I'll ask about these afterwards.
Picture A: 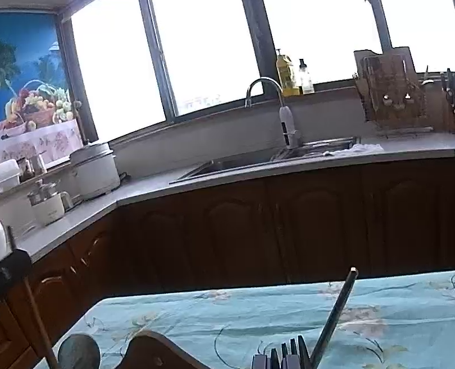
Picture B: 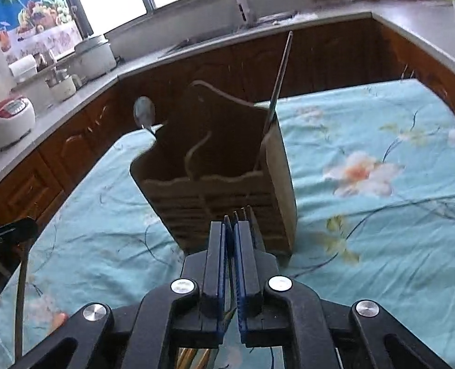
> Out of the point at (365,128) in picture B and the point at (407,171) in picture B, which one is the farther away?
the point at (365,128) in picture B
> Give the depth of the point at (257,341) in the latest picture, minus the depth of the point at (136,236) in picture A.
-151 centimeters
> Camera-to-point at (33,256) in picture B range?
44 centimeters
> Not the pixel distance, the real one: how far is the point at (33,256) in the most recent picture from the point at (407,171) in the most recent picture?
64 centimeters
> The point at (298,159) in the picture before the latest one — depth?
129 centimeters
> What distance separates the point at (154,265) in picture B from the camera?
35 centimeters
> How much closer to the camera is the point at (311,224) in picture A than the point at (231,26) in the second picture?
41 centimeters
